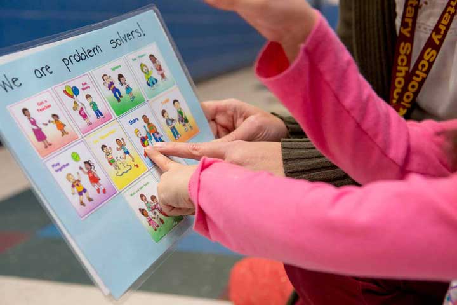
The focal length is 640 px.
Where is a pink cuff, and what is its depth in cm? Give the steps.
Pixel: (195, 196)
Edges: (199, 232), (202, 157)
Size in the image = sqrt((202 - 199)^2 + (232 - 157)^2) = 75 px
True size ≈ 7.1 cm
Depth = focal length * true size / size in the image = 640 * 7.1 / 75 = 60.6 cm
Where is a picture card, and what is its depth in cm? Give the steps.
Pixel: (81, 178)
Edges: (63, 150), (99, 207)
Size in the image = sqrt((99 - 63)^2 + (207 - 150)^2) = 67 px
True size ≈ 6.7 cm
Depth = focal length * true size / size in the image = 640 * 6.7 / 67 = 64.0 cm
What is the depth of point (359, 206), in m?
0.527
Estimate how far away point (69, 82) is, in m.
0.651
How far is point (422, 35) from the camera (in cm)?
78.4
